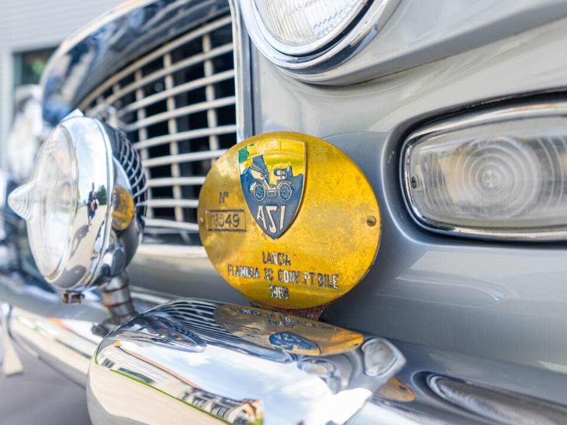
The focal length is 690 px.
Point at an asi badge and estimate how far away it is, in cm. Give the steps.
Pixel: (289, 221)
Edges: (213, 166), (364, 275)
Apparent size = sqrt((364 - 213)**2 + (275 - 166)**2) = 186 px
Actual size ~ 13.0 cm
Distance from the camera = focal length * actual size / apparent size = 690 * 13.0 / 186 = 48.2 cm
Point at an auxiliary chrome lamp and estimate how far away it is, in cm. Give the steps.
Pixel: (82, 204)
Edges: (75, 291), (90, 117)
Apparent size = sqrt((90 - 75)**2 + (291 - 117)**2) = 175 px
Actual size ~ 13.6 cm
Distance from the camera = focal length * actual size / apparent size = 690 * 13.6 / 175 = 53.6 cm
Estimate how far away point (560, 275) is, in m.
0.40
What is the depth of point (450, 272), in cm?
43.9
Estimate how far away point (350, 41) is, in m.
0.43
